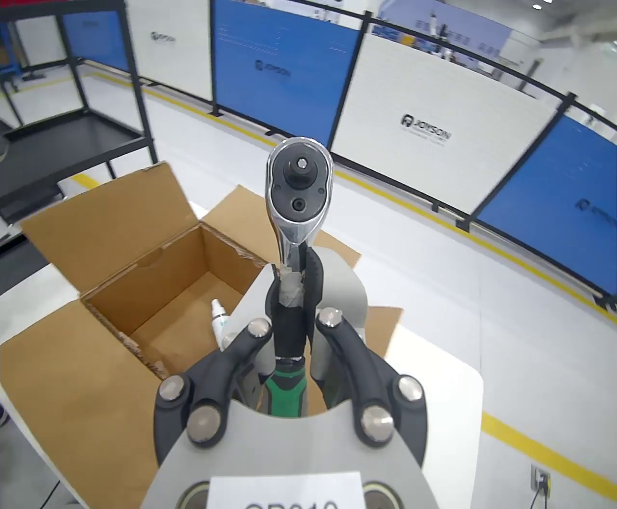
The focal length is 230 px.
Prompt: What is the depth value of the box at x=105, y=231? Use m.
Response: 0.34 metres

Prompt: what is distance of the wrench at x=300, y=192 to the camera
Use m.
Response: 0.10 metres

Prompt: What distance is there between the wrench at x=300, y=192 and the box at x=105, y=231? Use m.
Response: 0.37 metres

